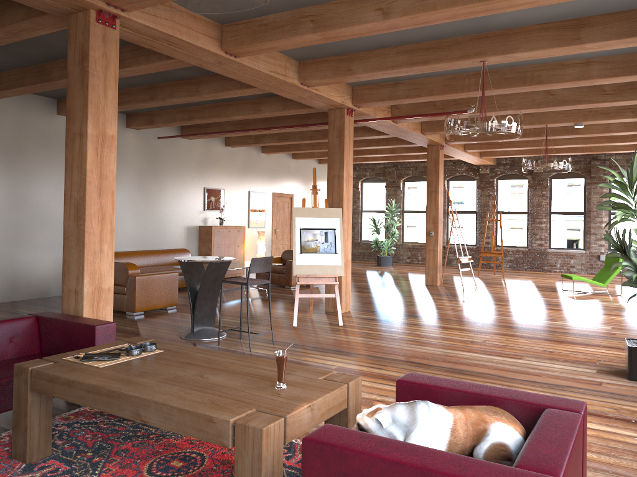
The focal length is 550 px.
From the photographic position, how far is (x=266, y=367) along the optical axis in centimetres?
313

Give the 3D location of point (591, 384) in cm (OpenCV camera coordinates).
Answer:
(238, 150, 480)

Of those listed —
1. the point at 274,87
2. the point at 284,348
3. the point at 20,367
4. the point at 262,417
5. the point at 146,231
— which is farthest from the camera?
the point at 146,231

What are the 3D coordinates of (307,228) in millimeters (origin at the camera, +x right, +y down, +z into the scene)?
(-149, 208, 7527)

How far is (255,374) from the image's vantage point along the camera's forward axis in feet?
9.79

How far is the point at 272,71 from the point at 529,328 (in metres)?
4.72

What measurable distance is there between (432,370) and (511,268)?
1160 centimetres

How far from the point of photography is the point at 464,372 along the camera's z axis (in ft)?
16.8

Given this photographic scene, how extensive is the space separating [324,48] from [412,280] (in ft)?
25.7

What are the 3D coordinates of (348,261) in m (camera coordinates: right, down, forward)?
(0.45, 0.74, 8.38)

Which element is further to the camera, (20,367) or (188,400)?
(20,367)

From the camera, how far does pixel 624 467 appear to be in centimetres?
318

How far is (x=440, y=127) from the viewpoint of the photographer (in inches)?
414

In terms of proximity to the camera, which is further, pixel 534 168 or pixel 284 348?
pixel 534 168

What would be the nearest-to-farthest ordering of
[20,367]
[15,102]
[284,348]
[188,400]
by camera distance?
[188,400], [20,367], [284,348], [15,102]

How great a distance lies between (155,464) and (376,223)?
14332mm

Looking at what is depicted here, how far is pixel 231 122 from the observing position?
1126 centimetres

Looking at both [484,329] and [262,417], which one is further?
[484,329]

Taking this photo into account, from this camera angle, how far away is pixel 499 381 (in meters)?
4.87

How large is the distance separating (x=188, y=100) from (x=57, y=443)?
5725mm

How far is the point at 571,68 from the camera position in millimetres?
6674

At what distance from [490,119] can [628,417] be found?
288 cm

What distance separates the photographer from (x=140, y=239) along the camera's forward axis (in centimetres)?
1106
